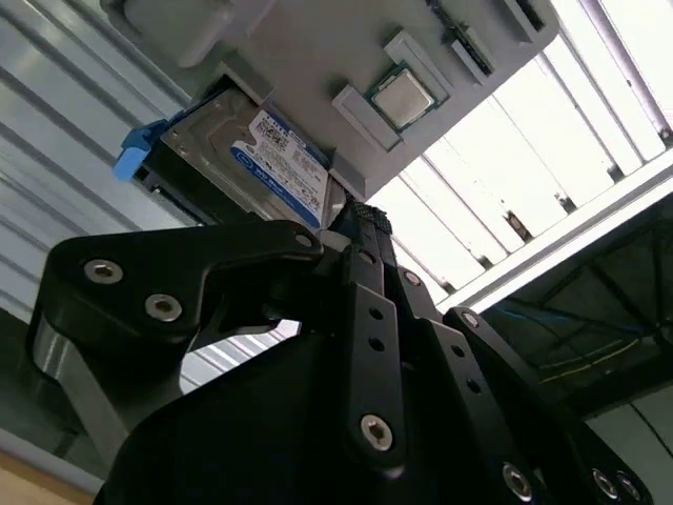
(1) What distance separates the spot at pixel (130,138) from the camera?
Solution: ~15.8 centimeters
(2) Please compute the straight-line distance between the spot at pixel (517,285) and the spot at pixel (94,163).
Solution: ~37.2 centimeters
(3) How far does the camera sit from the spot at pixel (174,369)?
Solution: ~7.6 centimeters
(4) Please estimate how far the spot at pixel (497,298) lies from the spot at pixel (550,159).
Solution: ~13.1 centimeters
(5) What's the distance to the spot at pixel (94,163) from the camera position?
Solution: ~32.9 centimeters
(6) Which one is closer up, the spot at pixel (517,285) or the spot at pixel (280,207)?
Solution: the spot at pixel (280,207)
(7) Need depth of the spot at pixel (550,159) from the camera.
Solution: ~31.5 centimeters
